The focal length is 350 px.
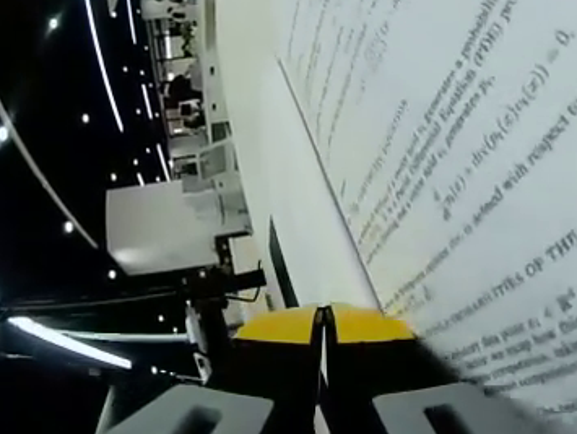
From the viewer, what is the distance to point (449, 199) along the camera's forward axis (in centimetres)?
6.6

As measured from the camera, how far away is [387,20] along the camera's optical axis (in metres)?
0.07

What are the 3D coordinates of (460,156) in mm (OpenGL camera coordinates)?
(34, 11, -60)

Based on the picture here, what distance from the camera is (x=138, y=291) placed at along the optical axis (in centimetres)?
60.6

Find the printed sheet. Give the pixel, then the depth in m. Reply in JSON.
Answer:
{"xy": [563, 86], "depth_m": 0.034}

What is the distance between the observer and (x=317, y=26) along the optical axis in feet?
0.39

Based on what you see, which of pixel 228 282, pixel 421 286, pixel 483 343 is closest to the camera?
pixel 483 343

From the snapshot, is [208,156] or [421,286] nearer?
[421,286]

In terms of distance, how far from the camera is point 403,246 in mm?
88

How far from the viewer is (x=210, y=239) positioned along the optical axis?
4290mm

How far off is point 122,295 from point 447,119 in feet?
2.16

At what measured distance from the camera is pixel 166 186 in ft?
14.77

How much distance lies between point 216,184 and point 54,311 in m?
3.01

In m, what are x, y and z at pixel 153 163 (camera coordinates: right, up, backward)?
(-2.329, 0.849, -5.533)

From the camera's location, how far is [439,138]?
0.215 ft

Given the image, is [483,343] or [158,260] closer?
[483,343]

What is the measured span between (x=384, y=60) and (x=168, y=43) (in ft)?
19.89

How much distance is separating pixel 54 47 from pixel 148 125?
2341 mm
